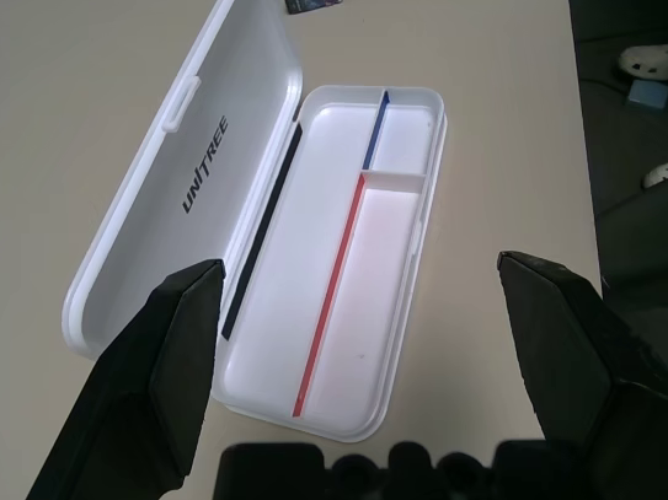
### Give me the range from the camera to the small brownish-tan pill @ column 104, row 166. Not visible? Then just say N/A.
N/A

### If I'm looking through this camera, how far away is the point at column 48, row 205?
315 mm

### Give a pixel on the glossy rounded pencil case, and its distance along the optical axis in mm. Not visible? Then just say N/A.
column 348, row 265, 254 mm

